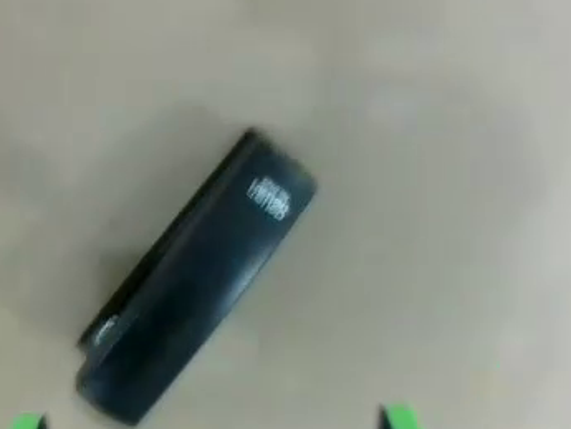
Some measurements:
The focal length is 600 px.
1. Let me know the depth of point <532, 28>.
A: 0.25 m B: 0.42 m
A
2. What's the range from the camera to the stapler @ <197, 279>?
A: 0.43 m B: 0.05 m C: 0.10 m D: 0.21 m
D
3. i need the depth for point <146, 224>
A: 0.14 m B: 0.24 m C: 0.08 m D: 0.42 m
B
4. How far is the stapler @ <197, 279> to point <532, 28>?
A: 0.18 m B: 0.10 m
A
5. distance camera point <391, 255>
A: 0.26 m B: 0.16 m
A
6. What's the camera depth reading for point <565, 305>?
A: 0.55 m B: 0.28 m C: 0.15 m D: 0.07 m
B
